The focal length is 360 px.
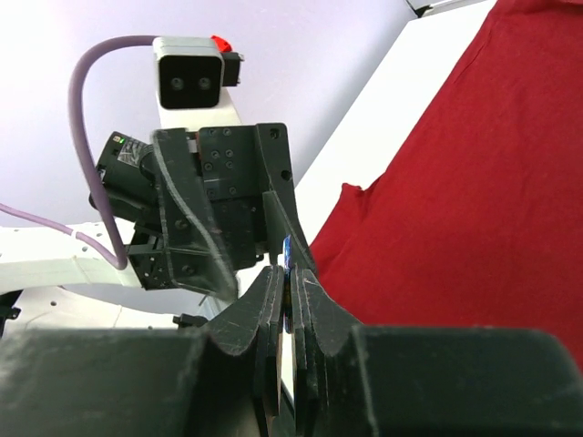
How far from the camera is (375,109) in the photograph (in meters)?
0.70

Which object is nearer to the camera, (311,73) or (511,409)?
(511,409)

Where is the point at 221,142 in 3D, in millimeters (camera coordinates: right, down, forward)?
(-44, -49, 233)

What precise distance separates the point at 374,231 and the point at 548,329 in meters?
0.25

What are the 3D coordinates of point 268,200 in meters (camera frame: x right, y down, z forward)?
(-0.013, -0.010, 0.225)

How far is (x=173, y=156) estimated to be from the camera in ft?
0.69

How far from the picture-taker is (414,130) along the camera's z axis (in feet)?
1.88

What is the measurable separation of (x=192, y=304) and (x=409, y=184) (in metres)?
0.56

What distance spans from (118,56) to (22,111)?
7.23 inches

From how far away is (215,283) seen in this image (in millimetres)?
197

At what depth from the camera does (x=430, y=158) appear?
1.683ft

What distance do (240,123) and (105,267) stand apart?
0.695 feet

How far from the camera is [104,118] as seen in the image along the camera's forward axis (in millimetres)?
645

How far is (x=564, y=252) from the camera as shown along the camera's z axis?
1.058 ft

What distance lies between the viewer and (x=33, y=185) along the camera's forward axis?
63.3cm

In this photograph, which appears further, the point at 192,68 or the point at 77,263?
the point at 77,263

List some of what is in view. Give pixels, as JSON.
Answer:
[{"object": "brooch", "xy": [287, 248]}]
